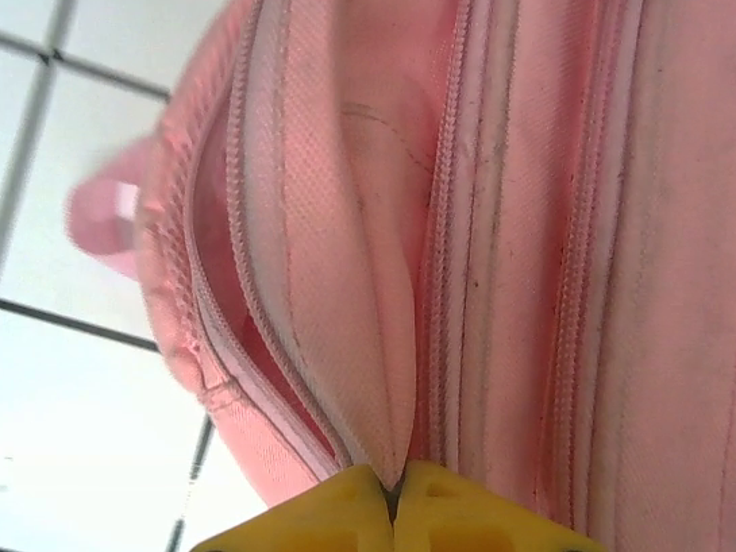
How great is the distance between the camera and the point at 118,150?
0.716 ft

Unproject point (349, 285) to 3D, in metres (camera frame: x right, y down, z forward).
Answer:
(-0.003, 0.002, 0.092)

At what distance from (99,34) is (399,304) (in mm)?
193

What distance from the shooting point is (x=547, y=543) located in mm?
62

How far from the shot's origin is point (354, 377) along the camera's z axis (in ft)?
0.291

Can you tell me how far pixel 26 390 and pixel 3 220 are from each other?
0.226ft

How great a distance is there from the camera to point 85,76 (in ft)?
0.710

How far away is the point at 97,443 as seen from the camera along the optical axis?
22.0 cm

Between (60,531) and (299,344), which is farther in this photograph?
(60,531)

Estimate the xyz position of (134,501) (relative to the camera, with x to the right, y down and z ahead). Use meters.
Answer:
(-0.099, 0.095, 0.222)

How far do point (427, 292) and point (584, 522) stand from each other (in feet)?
0.200

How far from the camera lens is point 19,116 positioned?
214 mm

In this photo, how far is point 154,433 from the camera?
22.2 cm

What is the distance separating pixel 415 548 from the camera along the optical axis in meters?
0.063

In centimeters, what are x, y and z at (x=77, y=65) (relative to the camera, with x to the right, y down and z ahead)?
(-11.5, -8.3, 21.6)

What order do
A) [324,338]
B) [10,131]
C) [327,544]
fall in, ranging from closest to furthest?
[327,544]
[324,338]
[10,131]

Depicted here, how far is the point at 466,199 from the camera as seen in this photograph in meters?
0.110

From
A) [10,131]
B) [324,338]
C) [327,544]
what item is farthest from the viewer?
[10,131]

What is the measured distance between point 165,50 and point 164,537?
203mm

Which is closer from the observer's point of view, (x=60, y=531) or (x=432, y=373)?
(x=432, y=373)

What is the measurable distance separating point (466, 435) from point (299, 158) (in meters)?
0.063

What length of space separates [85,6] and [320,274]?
193 mm

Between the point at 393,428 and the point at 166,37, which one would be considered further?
the point at 166,37
